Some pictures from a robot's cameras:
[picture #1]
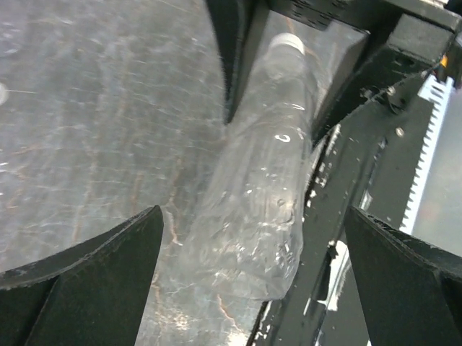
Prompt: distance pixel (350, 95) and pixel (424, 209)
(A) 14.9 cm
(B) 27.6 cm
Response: B

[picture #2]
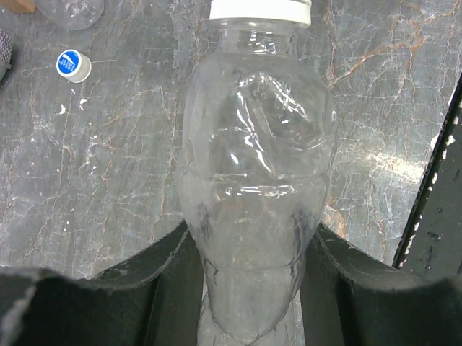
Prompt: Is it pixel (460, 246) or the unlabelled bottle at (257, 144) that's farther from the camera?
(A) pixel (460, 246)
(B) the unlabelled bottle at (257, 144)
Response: A

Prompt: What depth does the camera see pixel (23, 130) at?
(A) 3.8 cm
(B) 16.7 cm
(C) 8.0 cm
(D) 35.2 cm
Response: D

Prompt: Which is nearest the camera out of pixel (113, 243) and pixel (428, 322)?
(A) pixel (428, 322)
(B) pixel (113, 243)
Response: A

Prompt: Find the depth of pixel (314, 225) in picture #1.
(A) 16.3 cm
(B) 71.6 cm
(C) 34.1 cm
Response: C

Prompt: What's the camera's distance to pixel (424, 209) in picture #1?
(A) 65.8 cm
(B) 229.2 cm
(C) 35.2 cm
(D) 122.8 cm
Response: C

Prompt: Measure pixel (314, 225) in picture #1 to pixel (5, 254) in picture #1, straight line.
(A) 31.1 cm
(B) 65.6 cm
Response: A

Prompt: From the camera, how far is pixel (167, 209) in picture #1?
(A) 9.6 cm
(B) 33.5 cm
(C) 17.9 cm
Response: B

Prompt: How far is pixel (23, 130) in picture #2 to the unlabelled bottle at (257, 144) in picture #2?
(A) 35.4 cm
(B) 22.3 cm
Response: A

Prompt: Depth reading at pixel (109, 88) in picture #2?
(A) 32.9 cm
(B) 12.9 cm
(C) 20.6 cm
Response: A

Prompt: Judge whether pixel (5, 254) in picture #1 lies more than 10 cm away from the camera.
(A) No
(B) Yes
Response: B

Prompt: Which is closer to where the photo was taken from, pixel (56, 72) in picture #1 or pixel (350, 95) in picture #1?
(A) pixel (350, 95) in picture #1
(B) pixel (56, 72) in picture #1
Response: A

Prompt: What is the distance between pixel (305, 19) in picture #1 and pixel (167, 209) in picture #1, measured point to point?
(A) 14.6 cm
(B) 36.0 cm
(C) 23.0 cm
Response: C

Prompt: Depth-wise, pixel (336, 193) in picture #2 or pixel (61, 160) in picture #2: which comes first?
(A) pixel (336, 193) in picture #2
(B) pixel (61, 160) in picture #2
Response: A

